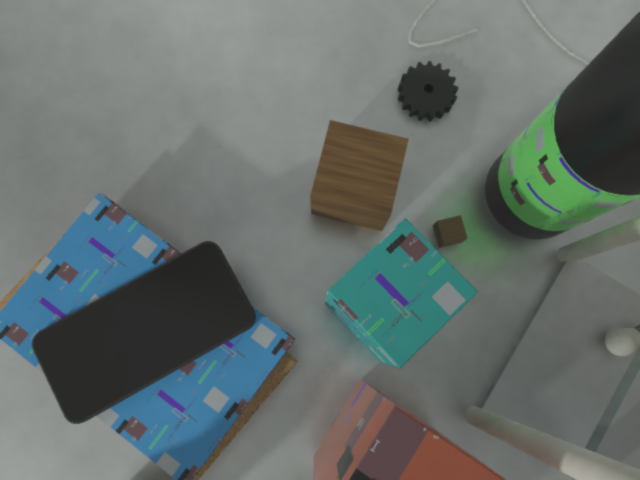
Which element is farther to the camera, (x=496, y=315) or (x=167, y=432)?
(x=496, y=315)

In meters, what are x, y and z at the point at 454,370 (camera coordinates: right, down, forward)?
(0.114, 0.111, 0.497)

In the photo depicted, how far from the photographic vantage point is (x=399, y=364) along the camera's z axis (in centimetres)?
37.5

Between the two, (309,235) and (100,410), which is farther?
(309,235)

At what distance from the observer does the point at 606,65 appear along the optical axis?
306 mm

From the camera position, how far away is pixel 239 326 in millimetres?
430

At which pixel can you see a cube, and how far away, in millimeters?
[357,175], 459 millimeters

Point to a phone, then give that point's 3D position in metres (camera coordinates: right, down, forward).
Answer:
[142,332], at (-0.130, 0.068, 0.429)

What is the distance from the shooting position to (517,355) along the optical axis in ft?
1.600

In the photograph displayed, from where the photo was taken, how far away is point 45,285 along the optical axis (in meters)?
0.443

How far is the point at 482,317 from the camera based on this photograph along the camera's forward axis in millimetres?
505

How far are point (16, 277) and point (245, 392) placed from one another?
0.779 feet

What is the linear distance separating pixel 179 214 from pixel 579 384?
37.0 cm

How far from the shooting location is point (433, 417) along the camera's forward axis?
0.490m

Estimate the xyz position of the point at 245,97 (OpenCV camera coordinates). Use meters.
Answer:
(-0.069, -0.131, 0.539)

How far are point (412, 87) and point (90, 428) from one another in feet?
1.329

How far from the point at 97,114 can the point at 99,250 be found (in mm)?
155

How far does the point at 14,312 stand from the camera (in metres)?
0.439
